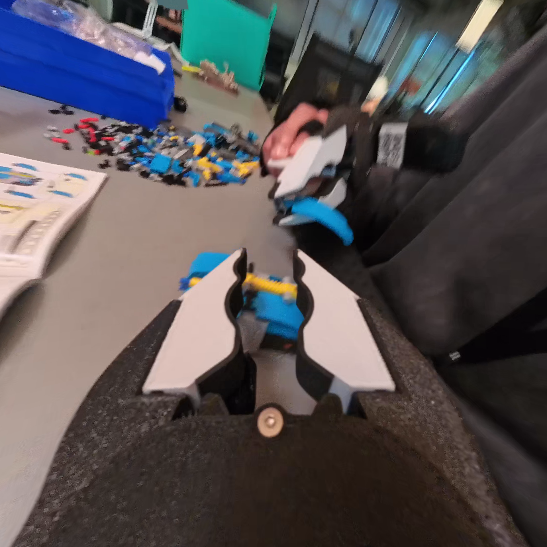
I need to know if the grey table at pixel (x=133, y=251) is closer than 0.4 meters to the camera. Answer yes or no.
Yes
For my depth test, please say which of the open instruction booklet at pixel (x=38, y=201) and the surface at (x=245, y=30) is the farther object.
surface at (x=245, y=30)
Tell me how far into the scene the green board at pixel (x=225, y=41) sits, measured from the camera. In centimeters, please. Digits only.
107.2
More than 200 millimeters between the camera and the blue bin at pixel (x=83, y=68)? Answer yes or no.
Yes
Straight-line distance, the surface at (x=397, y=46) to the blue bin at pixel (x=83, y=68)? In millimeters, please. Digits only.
6895
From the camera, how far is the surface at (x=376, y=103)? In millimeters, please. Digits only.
3107
